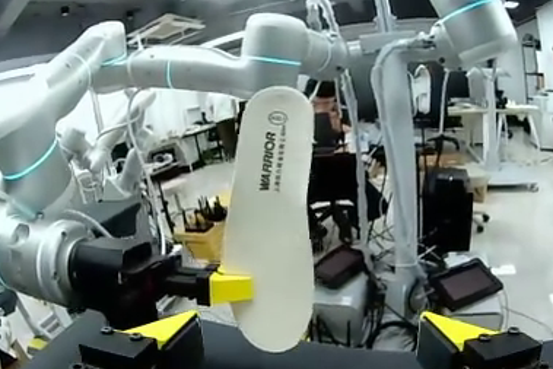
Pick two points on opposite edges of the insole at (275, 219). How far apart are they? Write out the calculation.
Physical size ~ 7.2 cm
Endpoints: (226, 219), (307, 219)
Size in pixels = 307 - 226 = 81 px
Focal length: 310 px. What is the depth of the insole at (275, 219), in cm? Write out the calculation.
Depth = focal length * physical size / size in pixels = 310 * 7.2 / 81 = 27.6 cm
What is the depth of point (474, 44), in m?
0.42
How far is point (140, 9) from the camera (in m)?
3.83
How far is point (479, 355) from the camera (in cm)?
6.1
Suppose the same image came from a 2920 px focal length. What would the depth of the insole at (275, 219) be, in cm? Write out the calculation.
Depth = focal length * physical size / size in pixels = 2920 * 7.2 / 81 = 259.6 cm
